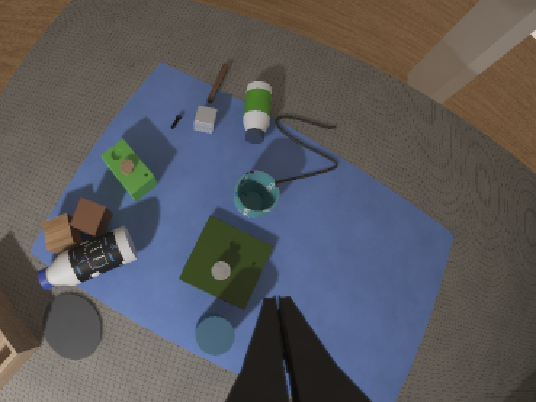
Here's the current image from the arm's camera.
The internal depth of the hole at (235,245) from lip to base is 0.3 inches.
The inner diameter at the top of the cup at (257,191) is 2.2 inches.
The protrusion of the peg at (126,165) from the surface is 0.3 inches.
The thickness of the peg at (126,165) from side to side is 0.8 inches.
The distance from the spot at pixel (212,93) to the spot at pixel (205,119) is 2.7 inches.
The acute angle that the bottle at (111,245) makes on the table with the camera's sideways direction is 25°.
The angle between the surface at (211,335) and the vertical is 90°.
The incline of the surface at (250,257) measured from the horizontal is 1°.
